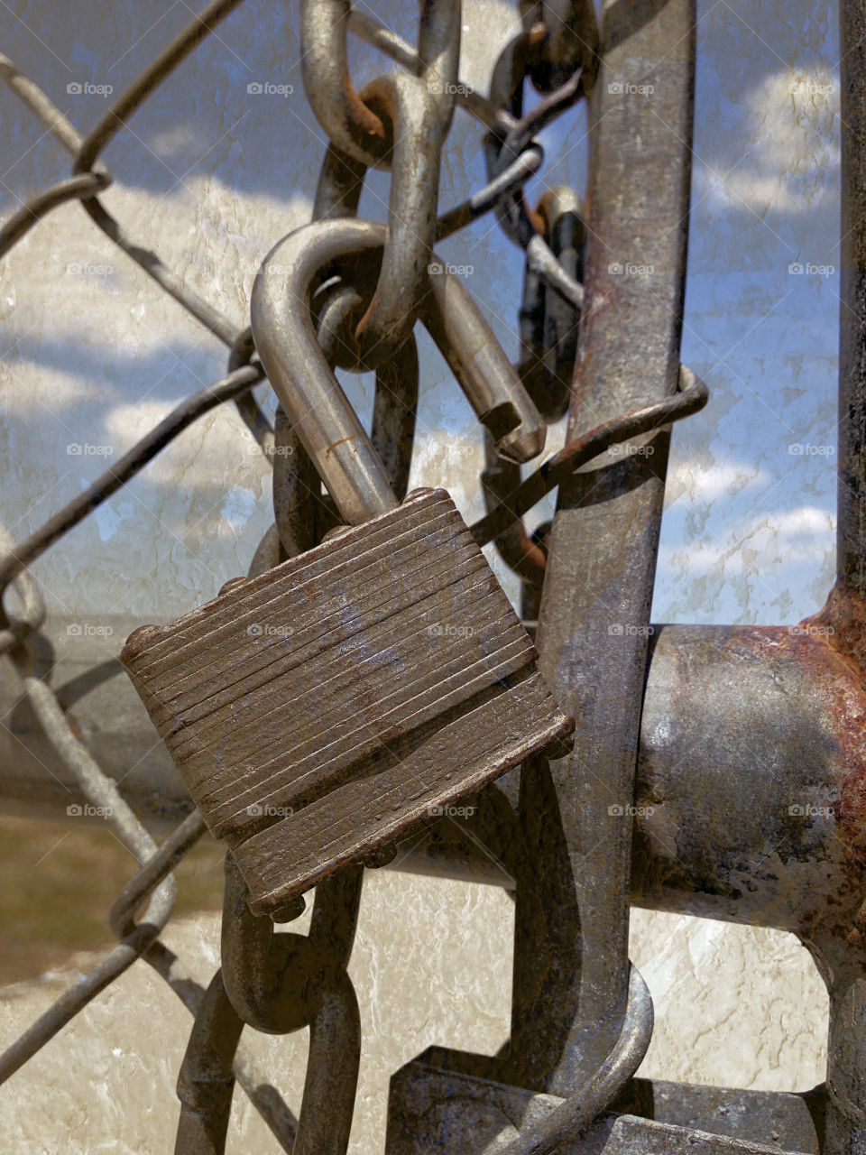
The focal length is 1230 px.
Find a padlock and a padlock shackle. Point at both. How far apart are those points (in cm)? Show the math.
Padlock: pixel (341, 642), depth ≈ 13.2 cm
Padlock shackle: pixel (327, 394), depth ≈ 14.4 cm
Difference in the image plane ≈ 2.9 cm
Depth difference = 14.4 − 13.2 = 1.2 cm
Distance = √(difference in the image plane² + depth difference²) = √(2.9² + 1.2²) = 3.1 cm
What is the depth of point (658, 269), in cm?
15.8
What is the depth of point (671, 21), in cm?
16.2
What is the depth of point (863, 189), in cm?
14.5
